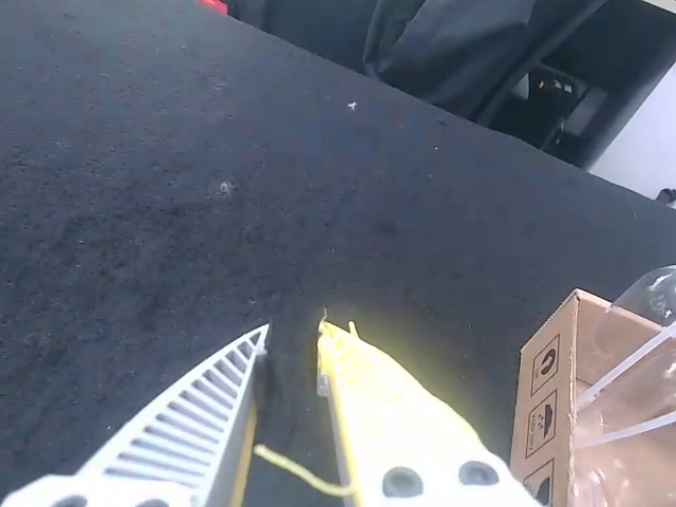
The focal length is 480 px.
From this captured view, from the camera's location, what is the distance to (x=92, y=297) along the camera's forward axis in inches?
8.46

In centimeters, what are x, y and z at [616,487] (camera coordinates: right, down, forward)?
(13.2, 10.9, 21.8)

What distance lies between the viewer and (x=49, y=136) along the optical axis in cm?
27.3

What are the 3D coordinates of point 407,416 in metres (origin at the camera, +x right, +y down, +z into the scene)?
(0.016, 0.033, 0.093)

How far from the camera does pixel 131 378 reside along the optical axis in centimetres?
19.6

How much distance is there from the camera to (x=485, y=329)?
258mm

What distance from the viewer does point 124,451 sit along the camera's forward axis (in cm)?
8.5

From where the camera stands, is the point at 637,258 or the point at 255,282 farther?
the point at 637,258

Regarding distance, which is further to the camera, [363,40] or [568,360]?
[363,40]

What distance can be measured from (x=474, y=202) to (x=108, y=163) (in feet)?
0.756

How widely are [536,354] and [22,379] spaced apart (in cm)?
22.4

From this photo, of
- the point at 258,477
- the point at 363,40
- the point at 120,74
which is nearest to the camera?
the point at 258,477

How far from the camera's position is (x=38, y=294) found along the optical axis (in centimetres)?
21.0

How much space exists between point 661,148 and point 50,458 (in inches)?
60.18

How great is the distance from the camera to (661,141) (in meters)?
1.277

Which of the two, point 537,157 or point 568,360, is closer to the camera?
point 568,360

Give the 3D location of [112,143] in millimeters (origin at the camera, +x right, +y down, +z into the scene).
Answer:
(-124, -61, 281)

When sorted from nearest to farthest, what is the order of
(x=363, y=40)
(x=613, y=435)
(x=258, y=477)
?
(x=258, y=477)
(x=613, y=435)
(x=363, y=40)

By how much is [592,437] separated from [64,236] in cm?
27.1

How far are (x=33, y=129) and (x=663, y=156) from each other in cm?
148.2

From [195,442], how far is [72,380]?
129 mm

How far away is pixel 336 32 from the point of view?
572mm

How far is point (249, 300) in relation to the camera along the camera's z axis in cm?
23.4
